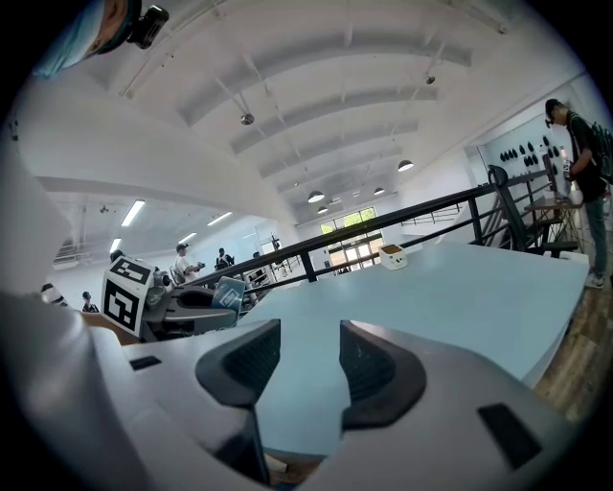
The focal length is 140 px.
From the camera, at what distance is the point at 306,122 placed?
2.869 meters

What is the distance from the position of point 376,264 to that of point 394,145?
5.881 metres

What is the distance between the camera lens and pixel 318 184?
5693mm

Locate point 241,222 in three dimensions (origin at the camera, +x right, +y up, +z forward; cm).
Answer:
(-254.4, 96.2, 526.1)

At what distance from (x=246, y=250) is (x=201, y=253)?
204.1cm

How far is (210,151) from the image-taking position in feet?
7.651

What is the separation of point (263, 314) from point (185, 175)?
246.8cm

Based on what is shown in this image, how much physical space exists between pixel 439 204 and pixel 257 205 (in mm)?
4050

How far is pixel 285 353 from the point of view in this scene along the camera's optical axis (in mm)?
332

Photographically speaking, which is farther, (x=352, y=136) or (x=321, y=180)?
(x=321, y=180)

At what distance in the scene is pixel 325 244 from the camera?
3.080 ft

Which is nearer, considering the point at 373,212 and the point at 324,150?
the point at 324,150

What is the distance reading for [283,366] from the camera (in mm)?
284

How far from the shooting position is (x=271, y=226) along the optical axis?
545.1 centimetres

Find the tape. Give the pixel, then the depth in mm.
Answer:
(228,291), 217 mm

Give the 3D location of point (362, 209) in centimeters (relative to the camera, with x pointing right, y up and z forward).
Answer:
(260.0, 182.6, 653.6)

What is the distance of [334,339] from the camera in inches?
13.05

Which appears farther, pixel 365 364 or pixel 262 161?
pixel 262 161
